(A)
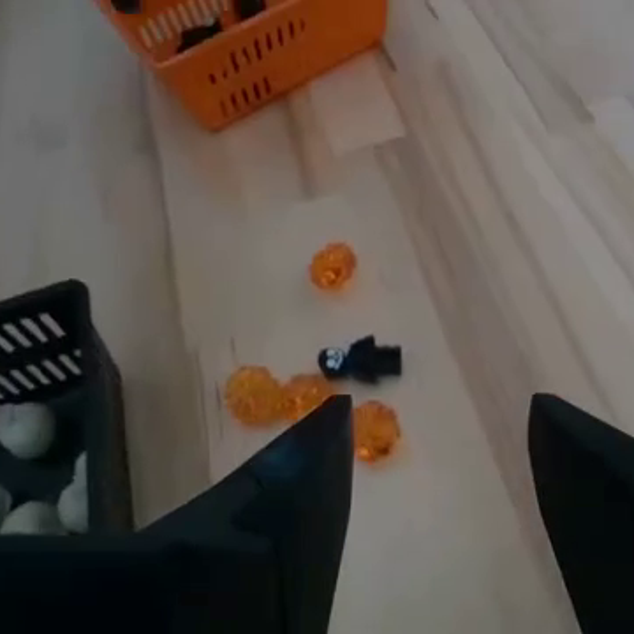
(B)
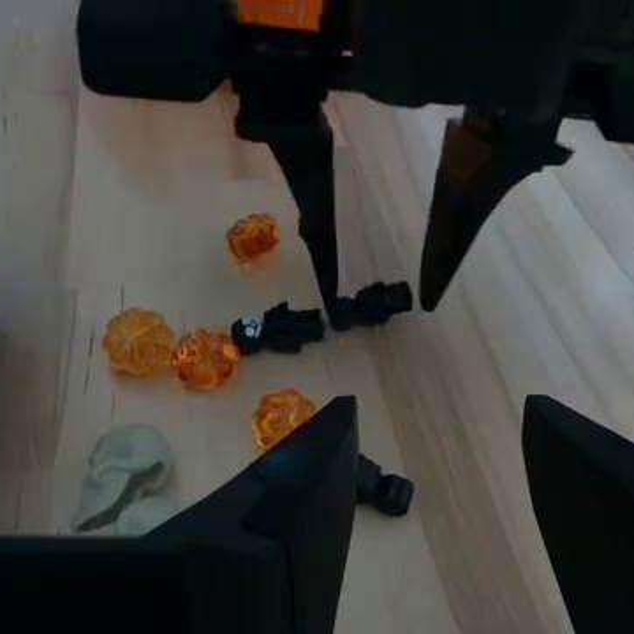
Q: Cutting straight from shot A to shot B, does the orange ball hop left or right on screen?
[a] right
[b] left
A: b
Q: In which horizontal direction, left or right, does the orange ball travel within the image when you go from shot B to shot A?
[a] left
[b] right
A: b
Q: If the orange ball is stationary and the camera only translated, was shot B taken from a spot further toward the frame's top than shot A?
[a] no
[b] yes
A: b
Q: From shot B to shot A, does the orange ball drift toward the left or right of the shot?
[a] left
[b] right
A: b
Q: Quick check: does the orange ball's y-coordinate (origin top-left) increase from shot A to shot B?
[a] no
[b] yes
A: b
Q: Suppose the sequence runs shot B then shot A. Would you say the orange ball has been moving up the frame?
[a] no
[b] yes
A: b
